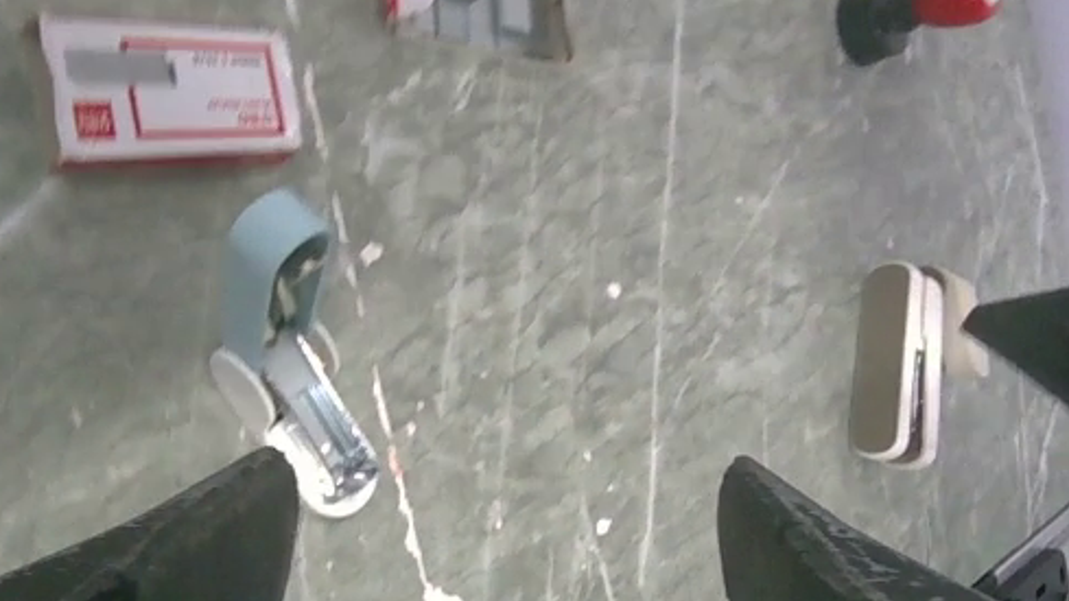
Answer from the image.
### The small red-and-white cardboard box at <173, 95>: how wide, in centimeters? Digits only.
3.8

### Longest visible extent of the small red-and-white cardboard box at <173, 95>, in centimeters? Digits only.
6.6

